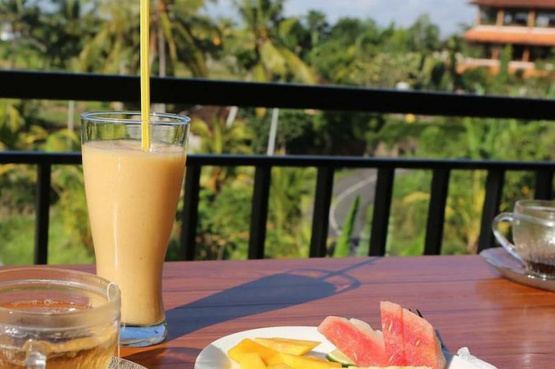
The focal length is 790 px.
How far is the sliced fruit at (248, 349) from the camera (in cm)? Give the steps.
Edge pixels: (228, 351), (275, 354)
Actual size ~ 4.5 cm
Size in the image = sqrt((275 - 228)**2 + (354 - 351)**2) = 47 px
Distance = focal length * actual size / size in the image = 790 * 4.5 / 47 = 75.6 cm
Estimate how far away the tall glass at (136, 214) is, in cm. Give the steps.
Edge pixels: (135, 112), (135, 346)
Actual size ~ 25.2 cm
Size in the image = 346 - 112 = 234 px
Distance = focal length * actual size / size in the image = 790 * 25.2 / 234 = 85.1 cm
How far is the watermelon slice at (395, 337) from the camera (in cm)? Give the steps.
Edge pixels: (391, 302), (396, 366)
Actual size ~ 6.2 cm
Size in the image = sqrt((396 - 391)**2 + (366 - 302)**2) = 64 px
Distance = focal length * actual size / size in the image = 790 * 6.2 / 64 = 76.5 cm
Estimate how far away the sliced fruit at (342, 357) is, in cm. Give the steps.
Edge pixels: (331, 350), (353, 366)
Actual size ~ 2.6 cm
Size in the image = sqrt((353 - 331)**2 + (366 - 350)**2) = 27 px
Distance = focal length * actual size / size in the image = 790 * 2.6 / 27 = 76.1 cm
